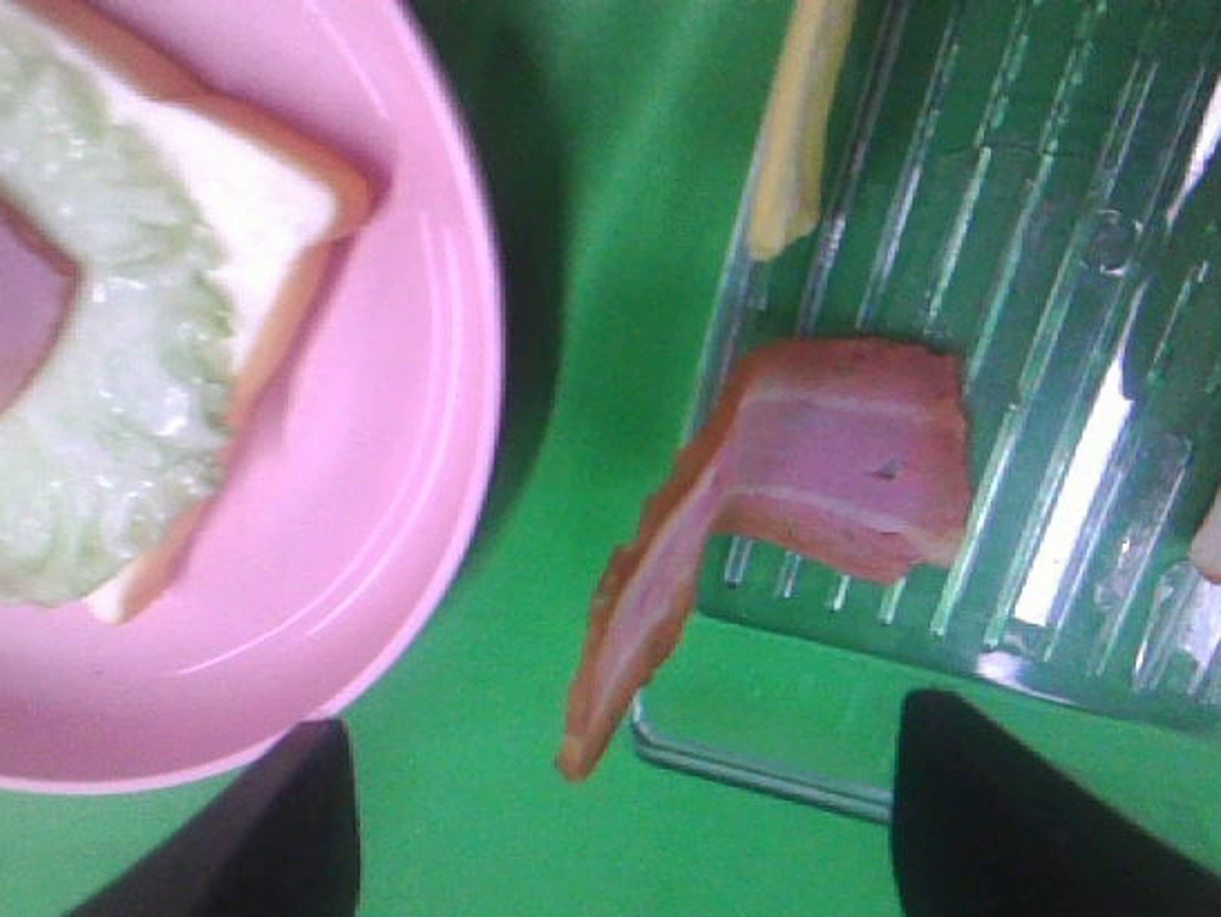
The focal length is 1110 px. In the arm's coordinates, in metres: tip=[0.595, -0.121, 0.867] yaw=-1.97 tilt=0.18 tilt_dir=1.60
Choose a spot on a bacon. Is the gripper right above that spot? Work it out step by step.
Bacon: at (783, 495)
Where the gripper would land: (643, 614)
Error right in the image ~ 0.021 m
Error up in the image ~ -0.015 m, after correcting for the viewing angle (in raw pixels, the point is above the landing spot)
Image right, in the arm's axes = (cos(yaw), sin(yaw)) = (cos(-1.97), sin(-1.97)) = (-0.389, -0.921)
Image up, in the arm's axes = (-sin(yaw), cos(yaw)) = (0.921, -0.389)
Move = error right * image right + error up * image up = 0.021 * (-0.389, -0.921) + (-0.015) * (0.921, -0.389) = (-0.022, -0.014) m
Target = tip + move = (0.595, -0.121) + (-0.022, -0.014) = (0.573, -0.135) m
Length of the move = sqrt((-0.022)**2 + (-0.014)**2) = 0.026 m
Lined up (within 0.02 m)? 0.026 >= 0.02, so no
